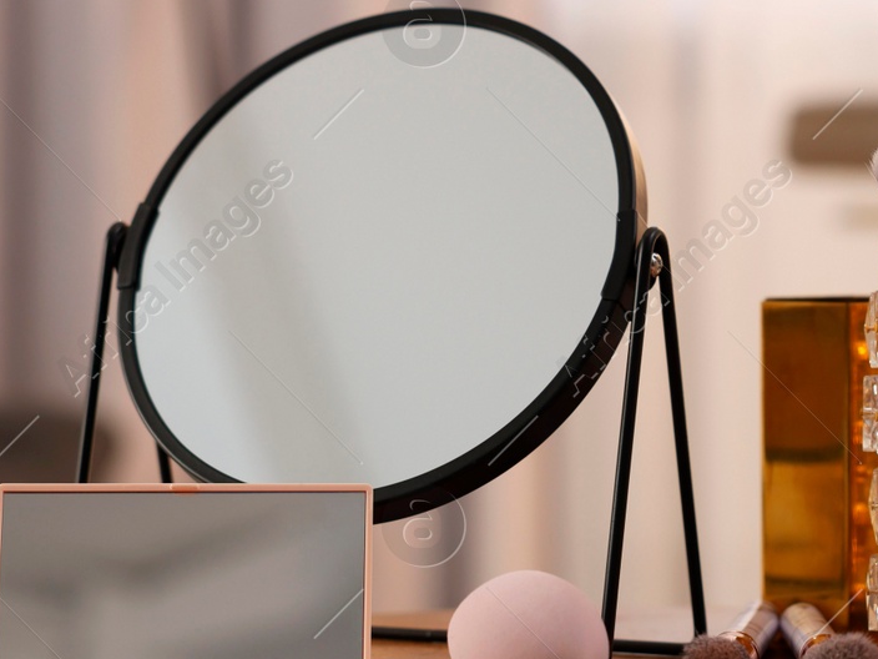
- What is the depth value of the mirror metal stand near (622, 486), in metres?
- It's about 0.627 metres away.
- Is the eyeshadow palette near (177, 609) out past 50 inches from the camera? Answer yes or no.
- No
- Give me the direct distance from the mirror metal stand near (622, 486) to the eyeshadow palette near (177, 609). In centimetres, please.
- The distance is about 13.3 centimetres.
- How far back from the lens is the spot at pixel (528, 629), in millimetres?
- About 563 millimetres.
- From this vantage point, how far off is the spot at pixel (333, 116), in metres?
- Approximately 0.710 metres.
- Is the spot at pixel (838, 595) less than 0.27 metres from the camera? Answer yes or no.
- No
